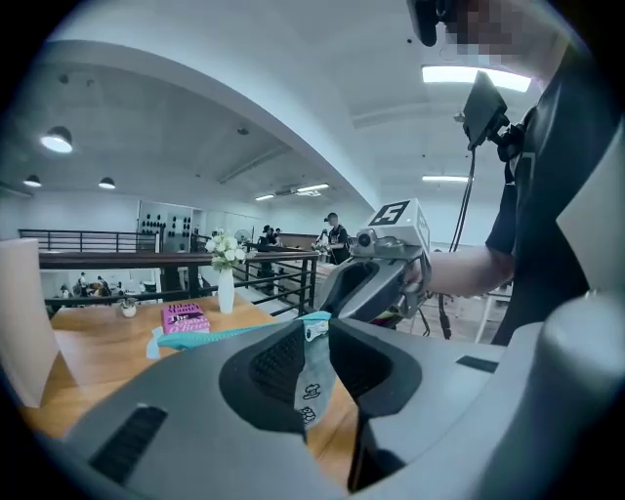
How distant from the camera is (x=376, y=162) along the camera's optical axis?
11.208 feet

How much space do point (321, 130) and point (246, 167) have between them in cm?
320.1

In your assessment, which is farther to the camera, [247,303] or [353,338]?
[247,303]

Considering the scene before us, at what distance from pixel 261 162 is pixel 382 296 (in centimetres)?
444.0

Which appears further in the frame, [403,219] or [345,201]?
[345,201]

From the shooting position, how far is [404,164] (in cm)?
313.6

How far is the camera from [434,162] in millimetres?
2682

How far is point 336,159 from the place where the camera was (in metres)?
1.847

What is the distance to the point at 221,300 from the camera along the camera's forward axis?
0.598 meters

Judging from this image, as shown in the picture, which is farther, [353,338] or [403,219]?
[403,219]

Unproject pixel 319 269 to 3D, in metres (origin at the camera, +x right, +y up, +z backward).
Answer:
(0.082, -0.275, -1.959)

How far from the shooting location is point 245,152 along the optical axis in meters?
3.158

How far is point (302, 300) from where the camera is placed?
1.857 metres

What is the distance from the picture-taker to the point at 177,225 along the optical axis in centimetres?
437.1

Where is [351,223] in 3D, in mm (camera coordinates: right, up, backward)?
(1277, 873, -4915)

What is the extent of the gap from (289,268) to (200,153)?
3.892m

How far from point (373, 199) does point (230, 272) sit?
12.137 ft
